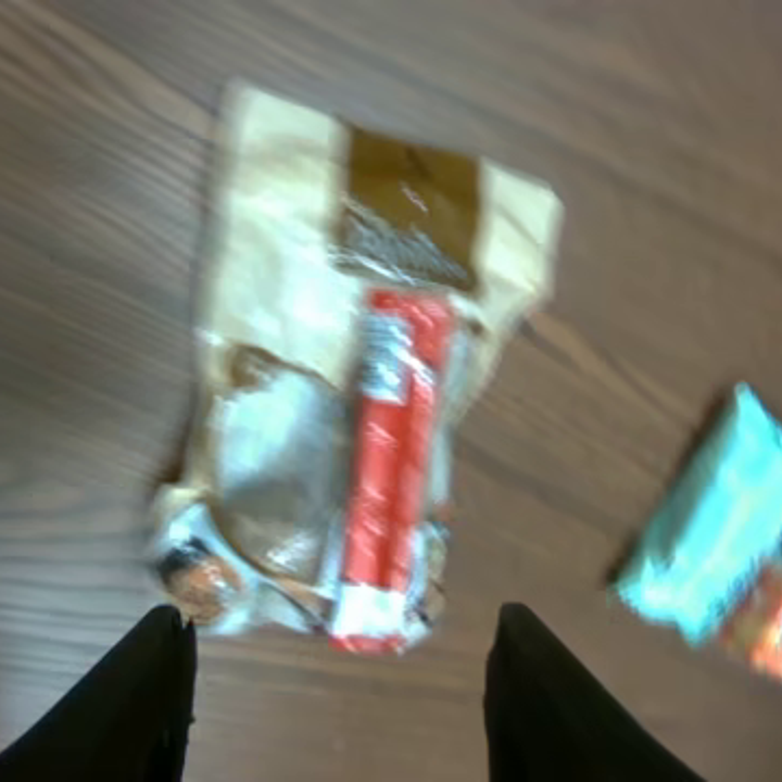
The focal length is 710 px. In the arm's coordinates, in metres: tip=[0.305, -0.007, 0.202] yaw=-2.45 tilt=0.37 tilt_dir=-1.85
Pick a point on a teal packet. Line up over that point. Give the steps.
Teal packet: at (746, 489)
Where the gripper would land: (169, 353)
Offset right in the picture: about 0.290 m
Offset up in the picture: about -0.082 m
Picture right, in the arm's axes = (cos(yaw), sin(yaw)) = (cos(-2.45), sin(-2.45)) = (-0.770, -0.638)
Picture up, in the arm's axes = (-sin(yaw), cos(yaw)) = (0.638, -0.770)
Move = offset right * picture right + offset up * picture up = 0.290 * (-0.770, -0.638) + (-0.082) * (0.638, -0.770) = (-0.276, -0.122) m
New position = tip + move = (0.305, -0.007) + (-0.276, -0.122) = (0.029, -0.129) m
Length of the move = sqrt((-0.276)^2 + (-0.122)^2) = 0.302 m
Lined up already (within 0.02 m)? 0.302 >= 0.02, so no
